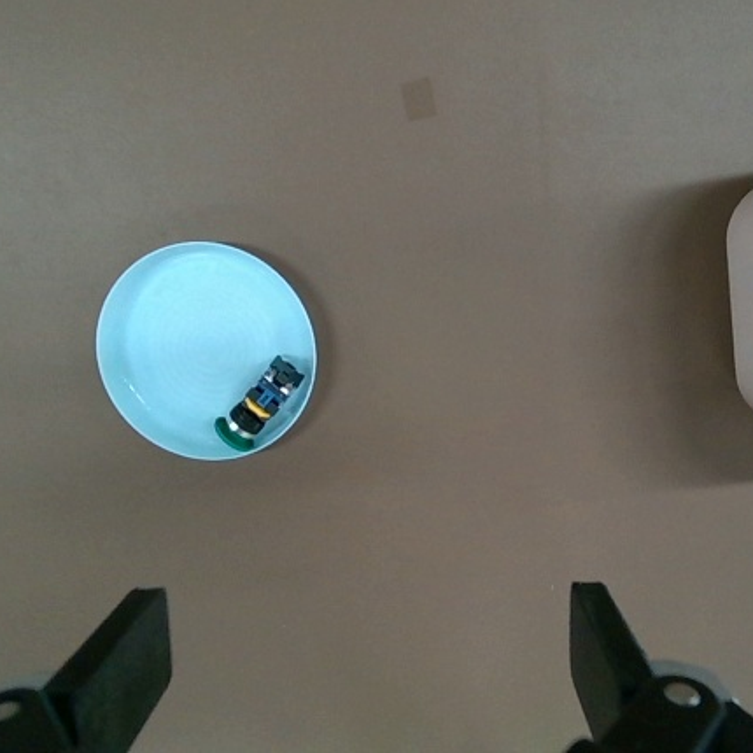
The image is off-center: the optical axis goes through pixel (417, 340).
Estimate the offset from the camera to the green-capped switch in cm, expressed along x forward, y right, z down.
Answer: [54.6, -12.6, 5.5]
